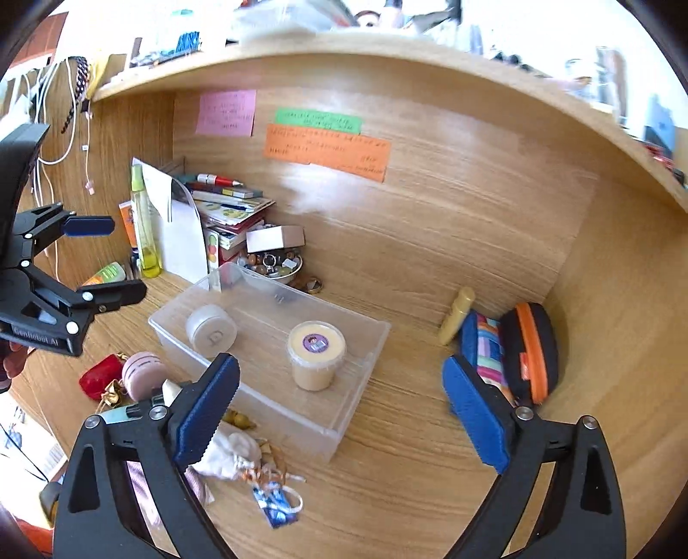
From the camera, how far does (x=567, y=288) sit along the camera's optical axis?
0.285 meters

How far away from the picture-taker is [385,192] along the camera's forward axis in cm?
37.6

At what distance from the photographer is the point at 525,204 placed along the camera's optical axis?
0.300m

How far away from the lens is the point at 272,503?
18.8cm

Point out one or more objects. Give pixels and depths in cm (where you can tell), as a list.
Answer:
- round translucent jar [210, 330]: 29.9 cm
- clear plastic bin [344, 425]
- white cloth bag [228, 451]: 16.8 cm
- purple label [315, 342]: 29.5 cm

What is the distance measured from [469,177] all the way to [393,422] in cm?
34.0

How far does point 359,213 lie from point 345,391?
26.5cm

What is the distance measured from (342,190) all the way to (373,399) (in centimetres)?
30.7

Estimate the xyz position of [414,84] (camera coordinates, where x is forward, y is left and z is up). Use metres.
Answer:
(0.272, -0.100, 0.271)

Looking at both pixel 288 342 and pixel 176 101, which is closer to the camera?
pixel 288 342

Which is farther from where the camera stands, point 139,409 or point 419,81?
point 419,81

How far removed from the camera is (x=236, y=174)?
444 millimetres

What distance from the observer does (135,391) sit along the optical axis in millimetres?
211

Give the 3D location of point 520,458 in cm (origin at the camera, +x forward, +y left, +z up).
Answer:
(4.7, -4.8, -4.6)

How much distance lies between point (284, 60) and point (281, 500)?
53.6cm

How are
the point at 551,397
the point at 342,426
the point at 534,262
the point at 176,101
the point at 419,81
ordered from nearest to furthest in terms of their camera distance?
the point at 342,426 < the point at 551,397 < the point at 419,81 < the point at 534,262 < the point at 176,101

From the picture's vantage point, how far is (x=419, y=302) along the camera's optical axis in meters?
0.446

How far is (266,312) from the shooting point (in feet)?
1.326
